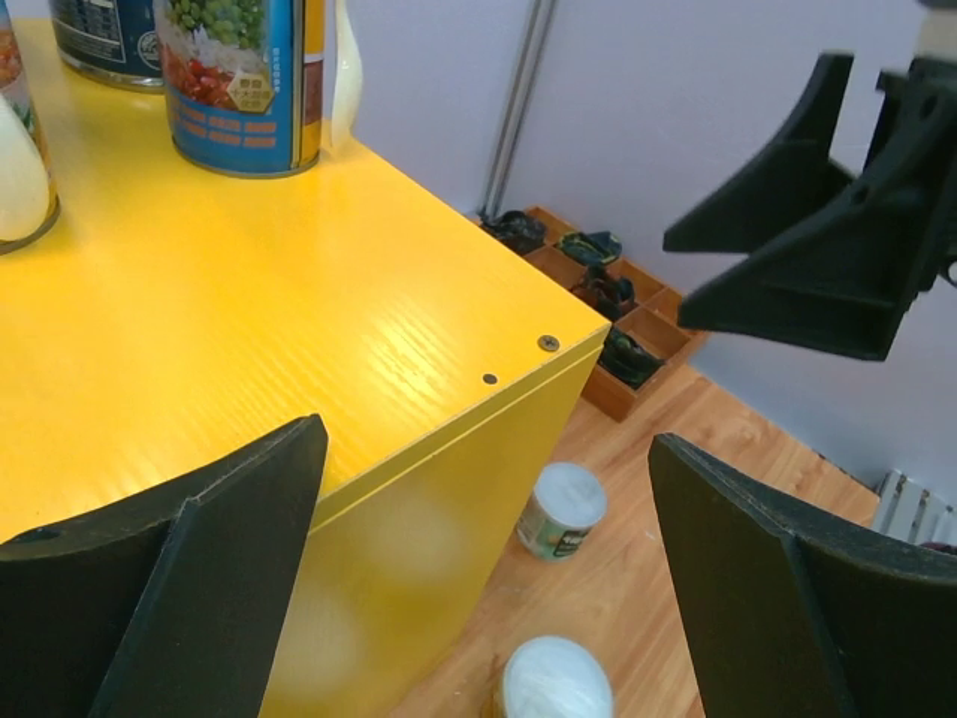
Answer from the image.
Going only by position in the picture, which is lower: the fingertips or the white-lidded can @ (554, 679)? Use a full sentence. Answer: The white-lidded can @ (554, 679) is lower in the picture.
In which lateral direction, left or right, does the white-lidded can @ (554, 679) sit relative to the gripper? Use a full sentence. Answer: Relative to the end effector, the white-lidded can @ (554, 679) falls on the right.
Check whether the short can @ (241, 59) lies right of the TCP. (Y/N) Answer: N
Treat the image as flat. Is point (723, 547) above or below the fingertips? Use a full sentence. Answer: In the image, point (723, 547) is below the fingertips.
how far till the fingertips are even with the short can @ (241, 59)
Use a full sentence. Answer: Along where the gripper points, the separation between its tips and the short can @ (241, 59) is 14.5 centimeters.
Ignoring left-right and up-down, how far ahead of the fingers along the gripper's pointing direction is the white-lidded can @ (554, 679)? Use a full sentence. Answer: For the fingertips to be even with the white-lidded can @ (554, 679), the arm must advance 0.6 centimeters.
